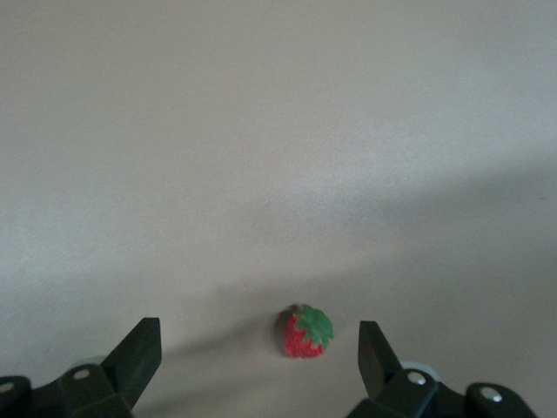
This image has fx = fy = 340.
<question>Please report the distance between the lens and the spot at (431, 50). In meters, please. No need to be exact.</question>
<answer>~0.27 meters</answer>
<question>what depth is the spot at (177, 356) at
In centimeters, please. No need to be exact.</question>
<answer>~21 centimeters</answer>
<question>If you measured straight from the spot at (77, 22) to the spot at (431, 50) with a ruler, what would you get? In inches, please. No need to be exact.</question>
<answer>~10 inches</answer>
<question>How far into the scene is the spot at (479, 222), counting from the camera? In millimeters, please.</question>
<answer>~266 millimeters</answer>
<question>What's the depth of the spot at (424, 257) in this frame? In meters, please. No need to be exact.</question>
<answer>~0.25 meters</answer>
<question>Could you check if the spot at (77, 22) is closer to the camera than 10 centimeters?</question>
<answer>no</answer>
